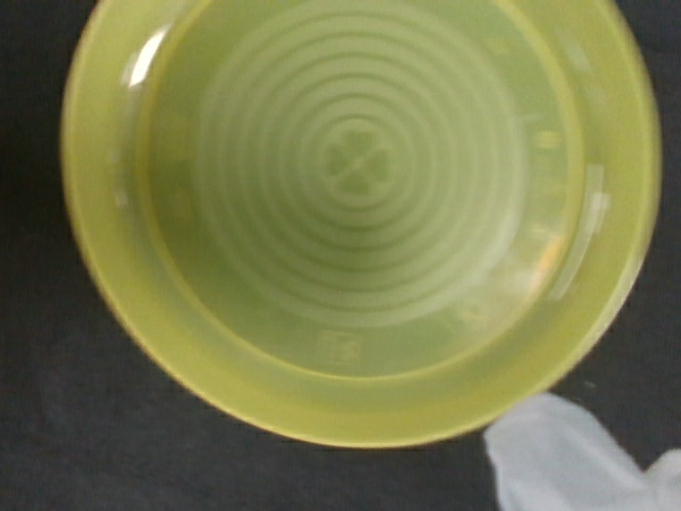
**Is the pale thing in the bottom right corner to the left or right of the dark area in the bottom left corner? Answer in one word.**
Right

**In three-dimensional space, how far apart are the plate seen at <351, 214> and the spot at <565, 49>?**
About 8.8 cm

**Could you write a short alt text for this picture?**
A round, yellow-green dish with concentric rings sits on a dark surface, with something white at the lower right.

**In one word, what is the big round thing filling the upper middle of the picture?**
Dish

